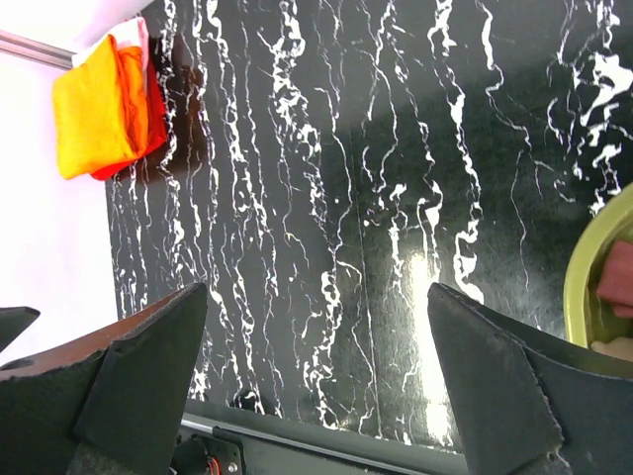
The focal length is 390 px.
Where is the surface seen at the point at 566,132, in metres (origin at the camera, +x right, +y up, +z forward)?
(0.217, 0.097, 0.339)

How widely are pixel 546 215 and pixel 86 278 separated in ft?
2.773

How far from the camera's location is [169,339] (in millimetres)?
114

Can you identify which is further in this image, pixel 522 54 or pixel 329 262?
pixel 329 262

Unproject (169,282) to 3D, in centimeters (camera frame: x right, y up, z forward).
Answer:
(-26.7, -7.2, 68.4)

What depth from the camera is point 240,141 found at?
1.862ft

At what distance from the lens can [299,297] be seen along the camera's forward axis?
0.519 metres

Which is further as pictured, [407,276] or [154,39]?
[154,39]

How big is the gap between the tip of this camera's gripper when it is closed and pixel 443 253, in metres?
0.288

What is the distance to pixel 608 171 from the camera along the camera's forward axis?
32.2 cm

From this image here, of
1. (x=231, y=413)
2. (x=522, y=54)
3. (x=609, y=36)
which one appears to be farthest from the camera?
(x=231, y=413)

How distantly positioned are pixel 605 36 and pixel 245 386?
589mm

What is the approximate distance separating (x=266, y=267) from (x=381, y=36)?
327mm

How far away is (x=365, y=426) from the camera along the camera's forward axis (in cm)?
46.9

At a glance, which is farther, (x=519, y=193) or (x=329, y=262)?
(x=329, y=262)

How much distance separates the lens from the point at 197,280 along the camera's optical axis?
641 mm

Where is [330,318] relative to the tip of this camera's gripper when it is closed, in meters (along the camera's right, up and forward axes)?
(0.015, -0.077, 0.342)

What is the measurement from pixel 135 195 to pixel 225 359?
363 mm

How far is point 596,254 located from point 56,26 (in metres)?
0.913

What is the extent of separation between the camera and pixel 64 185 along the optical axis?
2.598 feet

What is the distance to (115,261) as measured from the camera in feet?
2.592

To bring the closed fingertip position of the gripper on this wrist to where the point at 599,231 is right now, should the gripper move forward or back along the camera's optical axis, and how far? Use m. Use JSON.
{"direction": "forward", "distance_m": 0.045}

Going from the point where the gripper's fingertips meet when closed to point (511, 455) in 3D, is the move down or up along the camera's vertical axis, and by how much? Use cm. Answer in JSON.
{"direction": "down", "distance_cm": 2.9}

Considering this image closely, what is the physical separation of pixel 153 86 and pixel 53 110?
0.696 ft

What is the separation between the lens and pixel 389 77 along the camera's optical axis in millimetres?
432

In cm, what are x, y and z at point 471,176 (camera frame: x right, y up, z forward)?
(15.1, 6.5, 38.7)

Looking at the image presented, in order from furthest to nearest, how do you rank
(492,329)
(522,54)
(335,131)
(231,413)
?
(231,413) → (335,131) → (522,54) → (492,329)
